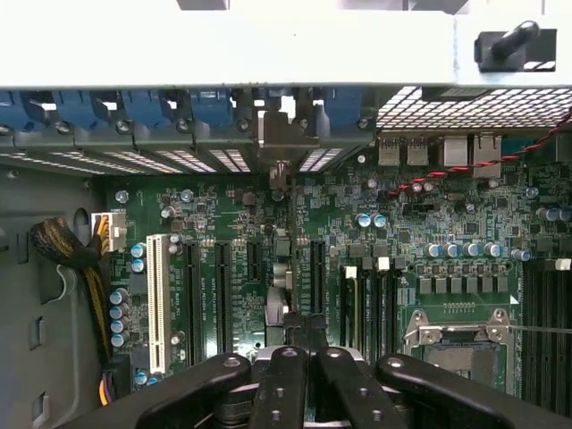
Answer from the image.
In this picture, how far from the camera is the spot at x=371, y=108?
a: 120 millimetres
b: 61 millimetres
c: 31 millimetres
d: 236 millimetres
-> a
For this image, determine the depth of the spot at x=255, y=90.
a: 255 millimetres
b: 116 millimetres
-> b
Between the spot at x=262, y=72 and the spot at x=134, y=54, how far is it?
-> 29 millimetres
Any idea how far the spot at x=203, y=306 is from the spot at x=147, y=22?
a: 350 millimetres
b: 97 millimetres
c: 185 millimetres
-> c
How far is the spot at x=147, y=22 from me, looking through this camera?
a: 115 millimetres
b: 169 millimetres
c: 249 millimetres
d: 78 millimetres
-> d
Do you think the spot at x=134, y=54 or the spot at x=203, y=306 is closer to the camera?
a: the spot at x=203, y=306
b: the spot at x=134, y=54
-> b
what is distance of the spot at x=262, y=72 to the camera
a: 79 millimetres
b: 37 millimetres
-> a
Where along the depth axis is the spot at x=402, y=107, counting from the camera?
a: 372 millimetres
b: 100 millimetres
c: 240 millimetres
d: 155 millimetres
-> d
